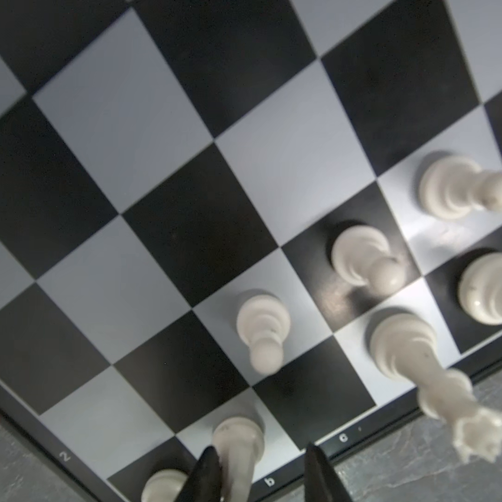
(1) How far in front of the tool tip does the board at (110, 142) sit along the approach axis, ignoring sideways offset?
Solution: 0.024 m
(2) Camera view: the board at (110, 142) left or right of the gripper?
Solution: left
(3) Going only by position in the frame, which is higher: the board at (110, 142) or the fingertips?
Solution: the board at (110, 142)
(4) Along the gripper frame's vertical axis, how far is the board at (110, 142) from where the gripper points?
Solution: 0.082 m up
